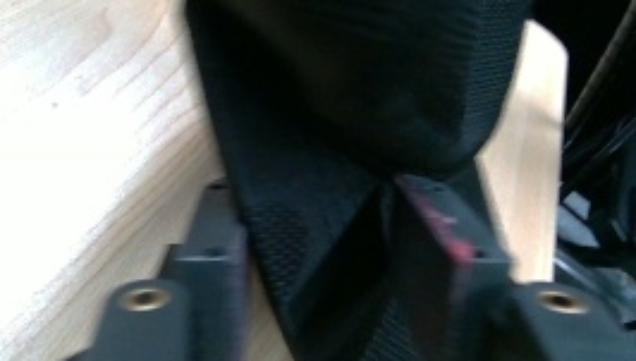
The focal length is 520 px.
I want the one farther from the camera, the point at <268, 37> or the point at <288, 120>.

point at <288, 120>

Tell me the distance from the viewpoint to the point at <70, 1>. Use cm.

23.6

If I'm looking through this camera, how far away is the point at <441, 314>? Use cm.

8.3

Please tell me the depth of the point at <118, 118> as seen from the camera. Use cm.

21.1

